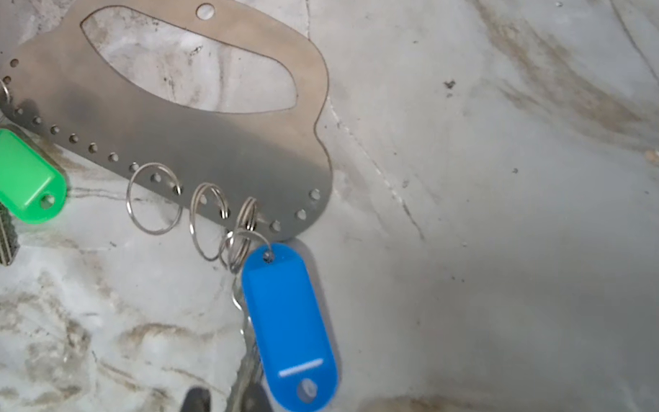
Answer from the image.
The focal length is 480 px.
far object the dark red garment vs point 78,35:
dark red garment not visible
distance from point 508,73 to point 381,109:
1.8 inches
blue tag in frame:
yes
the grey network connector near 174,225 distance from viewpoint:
not visible
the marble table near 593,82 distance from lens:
7.4 inches
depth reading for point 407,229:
6.9 inches
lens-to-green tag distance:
6.6 inches
